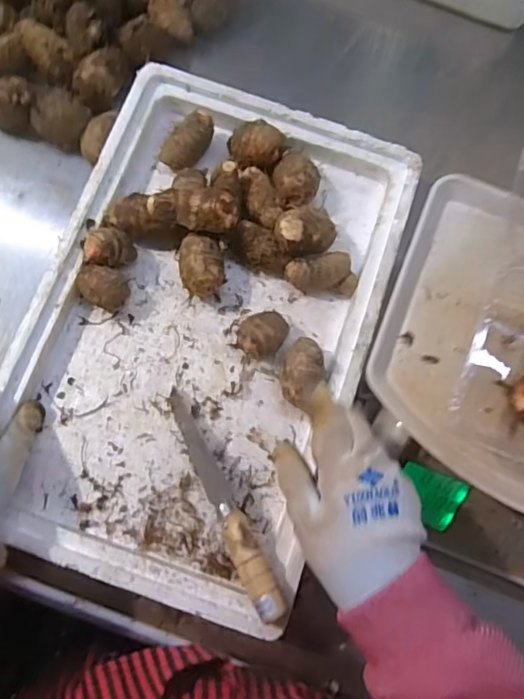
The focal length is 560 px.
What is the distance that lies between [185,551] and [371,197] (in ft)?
1.29

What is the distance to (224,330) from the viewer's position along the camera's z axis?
1.754 feet

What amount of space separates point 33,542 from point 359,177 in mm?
463

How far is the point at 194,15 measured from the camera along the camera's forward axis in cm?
59.8

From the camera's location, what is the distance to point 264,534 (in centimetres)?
49.1

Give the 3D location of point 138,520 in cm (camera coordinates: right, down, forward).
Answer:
(-10.8, 14.9, 48.9)

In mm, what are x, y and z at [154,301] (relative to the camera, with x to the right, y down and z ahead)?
(-104, -46, 536)

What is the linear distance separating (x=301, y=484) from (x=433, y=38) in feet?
1.83

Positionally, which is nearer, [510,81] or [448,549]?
[448,549]

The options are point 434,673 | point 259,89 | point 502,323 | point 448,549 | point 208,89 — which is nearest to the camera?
point 434,673

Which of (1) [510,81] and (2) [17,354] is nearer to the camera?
(2) [17,354]

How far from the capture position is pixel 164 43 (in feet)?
1.95

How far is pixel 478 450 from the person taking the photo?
426 millimetres

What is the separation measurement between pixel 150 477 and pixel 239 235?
0.24 metres

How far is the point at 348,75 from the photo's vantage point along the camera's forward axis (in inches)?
25.40

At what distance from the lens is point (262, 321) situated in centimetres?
49.8

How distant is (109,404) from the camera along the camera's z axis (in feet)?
1.68

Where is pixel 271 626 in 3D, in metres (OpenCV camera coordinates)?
(0.007, 0.217, 0.443)

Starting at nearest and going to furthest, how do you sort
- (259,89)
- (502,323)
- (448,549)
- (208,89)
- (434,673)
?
(434,673) → (502,323) → (448,549) → (208,89) → (259,89)

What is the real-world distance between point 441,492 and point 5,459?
36.0cm

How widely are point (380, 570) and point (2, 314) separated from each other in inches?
16.50

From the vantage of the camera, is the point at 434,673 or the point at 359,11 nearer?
the point at 434,673

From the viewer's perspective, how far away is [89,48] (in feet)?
1.87
